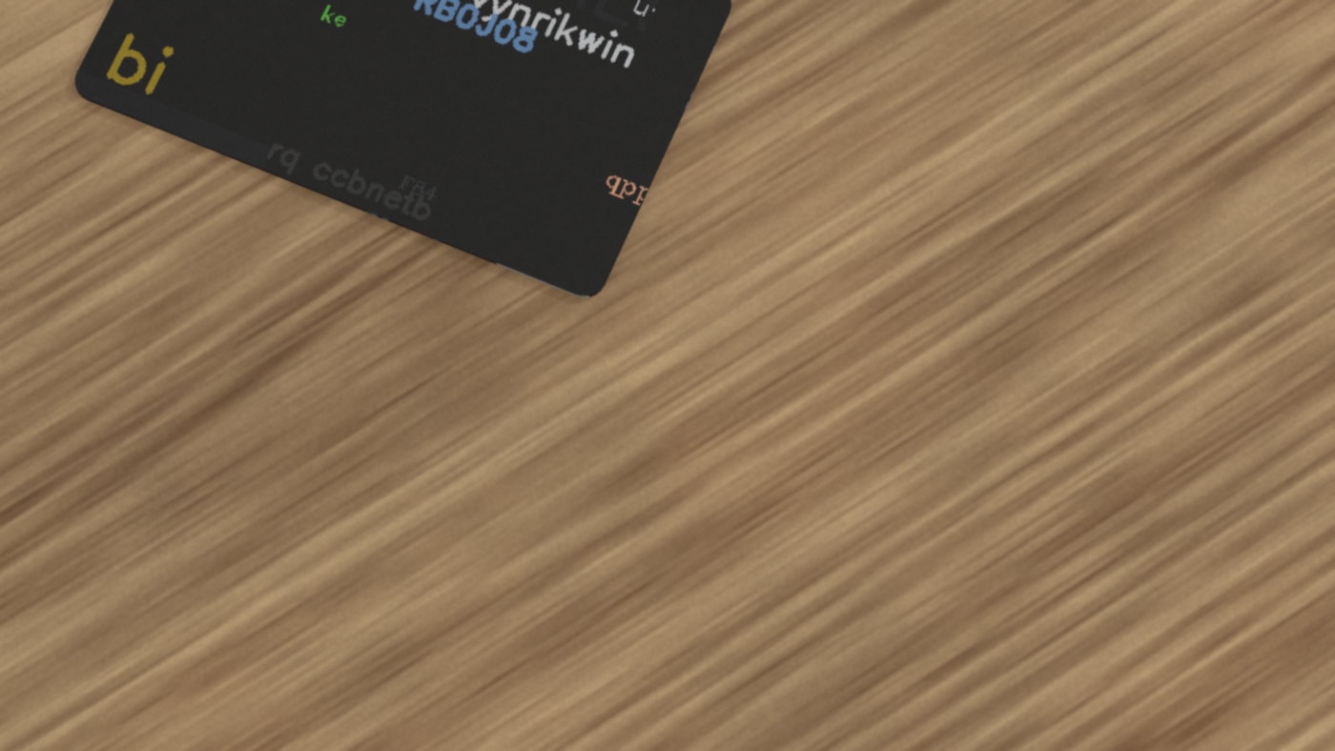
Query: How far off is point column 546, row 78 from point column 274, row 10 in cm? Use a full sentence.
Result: A string stretched from point column 274, row 10 to point column 546, row 78 would measure 4.3 cm.
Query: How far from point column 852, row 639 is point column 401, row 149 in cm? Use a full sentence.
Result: The straight-line distance between point column 401, row 149 and point column 852, row 639 is 10.0 cm.
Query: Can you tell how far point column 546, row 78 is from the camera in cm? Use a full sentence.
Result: Point column 546, row 78 appears at a camera distance of 59.8 cm.
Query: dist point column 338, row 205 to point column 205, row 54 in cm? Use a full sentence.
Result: The distance from point column 338, row 205 to point column 205, row 54 is 3.1 cm.
